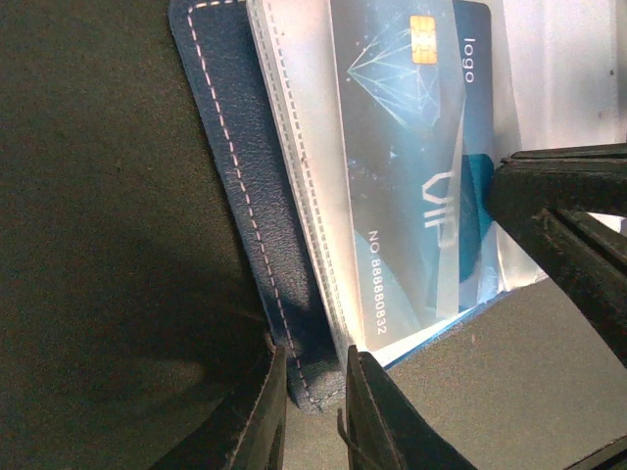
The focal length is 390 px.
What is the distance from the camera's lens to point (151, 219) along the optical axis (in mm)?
83

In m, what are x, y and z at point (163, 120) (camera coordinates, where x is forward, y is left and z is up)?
(0.082, 0.032, 0.025)

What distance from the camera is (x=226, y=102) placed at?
82mm

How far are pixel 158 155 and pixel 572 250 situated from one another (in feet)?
0.340

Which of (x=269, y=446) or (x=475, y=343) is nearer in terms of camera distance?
(x=269, y=446)

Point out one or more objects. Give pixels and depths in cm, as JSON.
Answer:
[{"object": "card holder", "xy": [230, 166], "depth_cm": 8.4}]

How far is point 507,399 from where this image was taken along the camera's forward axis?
14.4cm

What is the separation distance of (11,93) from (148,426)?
0.245ft

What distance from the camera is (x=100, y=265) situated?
8.0 cm

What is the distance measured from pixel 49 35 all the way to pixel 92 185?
0.029m

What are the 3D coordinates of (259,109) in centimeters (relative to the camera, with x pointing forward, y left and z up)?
(8.3, 1.2, 2.8)

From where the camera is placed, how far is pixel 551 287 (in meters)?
0.148

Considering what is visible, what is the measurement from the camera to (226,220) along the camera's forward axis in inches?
3.56

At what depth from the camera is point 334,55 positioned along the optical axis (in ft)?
0.278

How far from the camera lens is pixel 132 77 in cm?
7.9

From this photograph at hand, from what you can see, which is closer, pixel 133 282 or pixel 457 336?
pixel 133 282

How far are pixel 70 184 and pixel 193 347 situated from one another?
4.4 centimetres

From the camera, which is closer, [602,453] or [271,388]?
[271,388]
